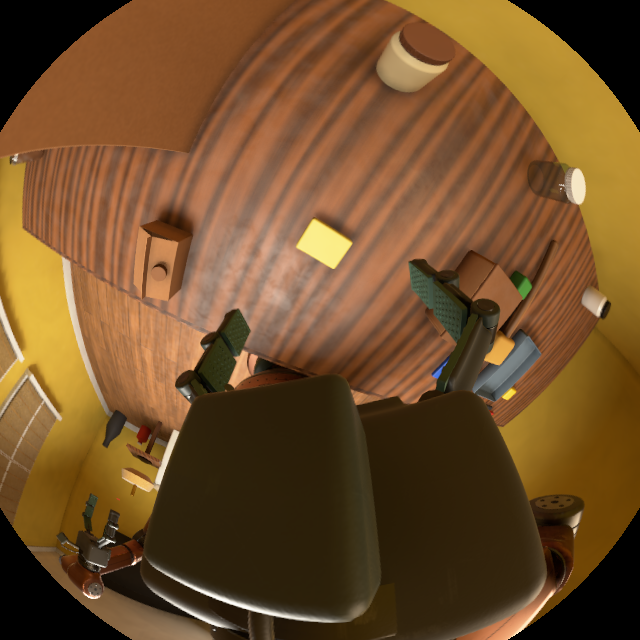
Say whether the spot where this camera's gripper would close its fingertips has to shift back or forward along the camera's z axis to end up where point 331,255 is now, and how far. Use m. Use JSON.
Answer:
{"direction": "forward", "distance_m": 0.201}

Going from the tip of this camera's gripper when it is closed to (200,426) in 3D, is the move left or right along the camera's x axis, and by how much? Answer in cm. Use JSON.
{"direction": "left", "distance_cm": 2.3}

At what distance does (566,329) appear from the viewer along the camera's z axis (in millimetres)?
516

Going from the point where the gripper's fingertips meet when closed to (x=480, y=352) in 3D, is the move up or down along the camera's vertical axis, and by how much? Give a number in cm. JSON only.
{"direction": "down", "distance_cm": 3.1}

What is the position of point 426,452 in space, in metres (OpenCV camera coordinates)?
(0.021, 0.026, 0.035)

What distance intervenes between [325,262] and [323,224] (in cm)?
6.7

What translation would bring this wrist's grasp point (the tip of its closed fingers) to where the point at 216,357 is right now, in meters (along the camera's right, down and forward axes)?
(-0.070, 0.042, -0.039)

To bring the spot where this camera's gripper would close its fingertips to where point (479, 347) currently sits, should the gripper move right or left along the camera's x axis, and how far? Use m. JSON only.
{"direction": "right", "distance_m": 0.065}

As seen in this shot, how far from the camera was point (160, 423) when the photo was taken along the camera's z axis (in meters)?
2.15

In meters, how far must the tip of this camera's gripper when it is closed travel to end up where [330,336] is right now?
0.33

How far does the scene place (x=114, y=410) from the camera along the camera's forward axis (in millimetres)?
2207

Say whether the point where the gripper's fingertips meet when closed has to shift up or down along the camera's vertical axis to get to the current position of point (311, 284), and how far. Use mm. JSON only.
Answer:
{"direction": "up", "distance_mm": 51}

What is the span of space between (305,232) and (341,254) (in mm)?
72

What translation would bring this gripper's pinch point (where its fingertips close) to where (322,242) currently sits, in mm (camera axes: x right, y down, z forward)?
(1, -112, 188)

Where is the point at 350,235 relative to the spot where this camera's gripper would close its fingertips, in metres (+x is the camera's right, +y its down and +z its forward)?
(0.051, -0.133, 0.205)

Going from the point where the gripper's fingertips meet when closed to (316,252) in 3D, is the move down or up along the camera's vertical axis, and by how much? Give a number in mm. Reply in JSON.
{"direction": "up", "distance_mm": 97}

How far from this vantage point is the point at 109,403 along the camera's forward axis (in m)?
2.11

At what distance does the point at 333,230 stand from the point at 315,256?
5.5 centimetres

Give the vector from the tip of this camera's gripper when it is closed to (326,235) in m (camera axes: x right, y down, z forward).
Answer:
(0.008, -0.123, 0.181)

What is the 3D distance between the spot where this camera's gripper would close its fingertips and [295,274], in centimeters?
25.9
